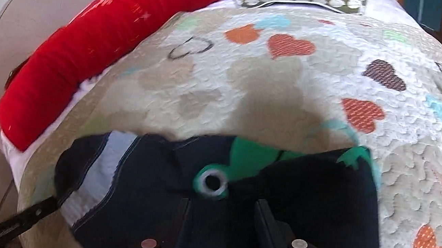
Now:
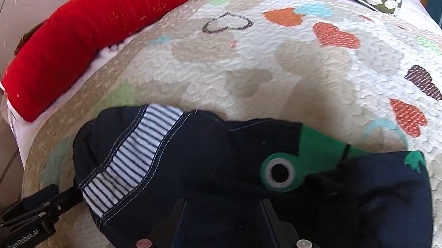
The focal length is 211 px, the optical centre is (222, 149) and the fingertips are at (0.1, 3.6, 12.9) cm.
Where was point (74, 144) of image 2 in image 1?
[55, 169]
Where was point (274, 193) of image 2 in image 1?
[210, 201]
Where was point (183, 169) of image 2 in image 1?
[134, 184]
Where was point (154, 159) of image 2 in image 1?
[113, 178]
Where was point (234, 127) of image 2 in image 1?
[177, 146]
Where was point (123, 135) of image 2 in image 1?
[90, 160]
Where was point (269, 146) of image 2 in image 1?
[204, 159]
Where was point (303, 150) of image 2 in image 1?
[234, 159]
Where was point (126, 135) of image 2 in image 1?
[93, 160]
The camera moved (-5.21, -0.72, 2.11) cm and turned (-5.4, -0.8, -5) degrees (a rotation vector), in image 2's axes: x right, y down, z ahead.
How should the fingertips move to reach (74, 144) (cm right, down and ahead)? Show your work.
Same point in image 1: (55, 169)
Lens distortion: too large to triangulate
Depth ≈ 19.6 cm
Right of the camera ≈ -16.9 cm
Down from the camera ≈ -0.7 cm
From the fingertips = (right, down, depth) - fingertips = (-16.9, -0.7, 19.6) - (0.1, 3.6, 12.9) = (-17.0, -4.3, 6.7) cm
Between the fingers? no
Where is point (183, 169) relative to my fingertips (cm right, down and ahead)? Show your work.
Same point in image 1: (134, 184)
Lens distortion: too large to triangulate
Depth ≈ 16.8 cm
Right of the camera = (x - centre x) × depth / focal length = (183 - 222) × 16.8 / 211 = -3.1 cm
Down from the camera = (y - centre y) × depth / focal length = (169 - 149) × 16.8 / 211 = 1.6 cm
From the fingertips = (right, down, depth) - fingertips = (-3.1, 1.6, 16.8) - (0.1, 3.6, 12.9) = (-3.2, -2.0, 3.9) cm
Between the fingers? no
